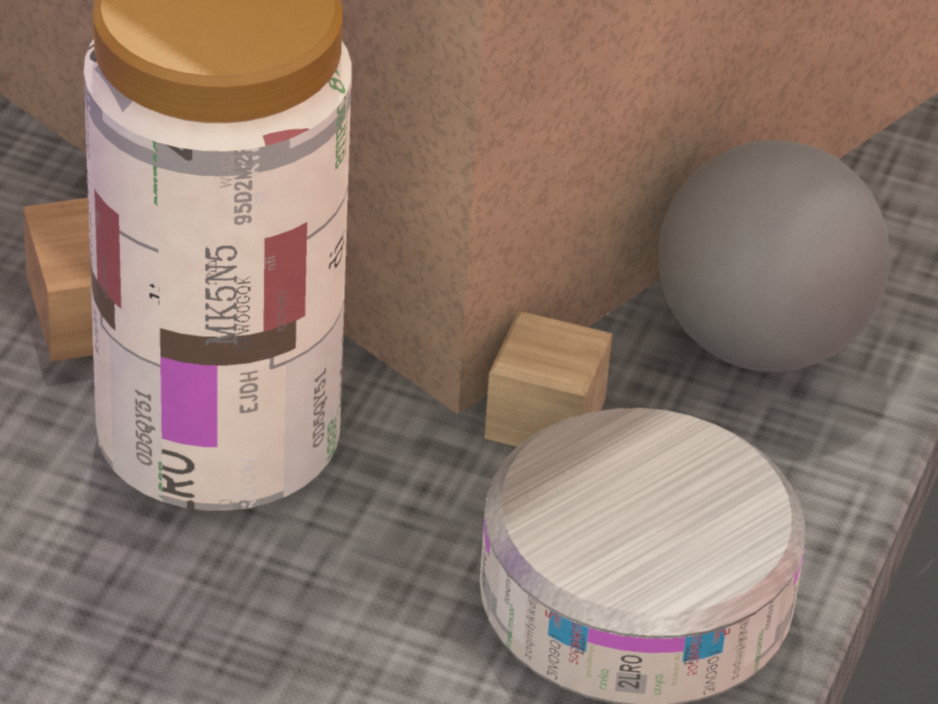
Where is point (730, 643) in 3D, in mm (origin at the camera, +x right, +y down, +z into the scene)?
(68, 75, 871)

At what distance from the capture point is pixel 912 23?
1.051 m

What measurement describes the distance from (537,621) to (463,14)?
6.24 inches

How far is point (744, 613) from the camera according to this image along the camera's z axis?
2.847 feet

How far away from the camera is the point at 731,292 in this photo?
3.096 feet

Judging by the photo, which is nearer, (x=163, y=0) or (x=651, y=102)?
(x=163, y=0)

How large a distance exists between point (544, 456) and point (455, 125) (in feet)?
0.301

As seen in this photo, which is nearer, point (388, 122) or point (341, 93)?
point (341, 93)

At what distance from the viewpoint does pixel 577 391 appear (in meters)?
0.934

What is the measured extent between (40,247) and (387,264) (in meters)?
0.101

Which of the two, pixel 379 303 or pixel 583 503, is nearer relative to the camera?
pixel 583 503

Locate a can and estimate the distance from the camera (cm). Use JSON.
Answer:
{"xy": [641, 556], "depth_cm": 87.6}

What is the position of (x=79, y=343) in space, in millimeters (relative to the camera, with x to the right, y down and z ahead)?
(-112, -3, 971)

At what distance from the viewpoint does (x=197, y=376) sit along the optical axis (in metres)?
0.889

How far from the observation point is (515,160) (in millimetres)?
917

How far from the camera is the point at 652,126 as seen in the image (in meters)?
0.963

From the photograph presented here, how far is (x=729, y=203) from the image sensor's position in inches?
37.21

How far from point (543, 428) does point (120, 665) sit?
0.131 m

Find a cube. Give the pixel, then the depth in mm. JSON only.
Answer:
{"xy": [545, 377], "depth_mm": 937}
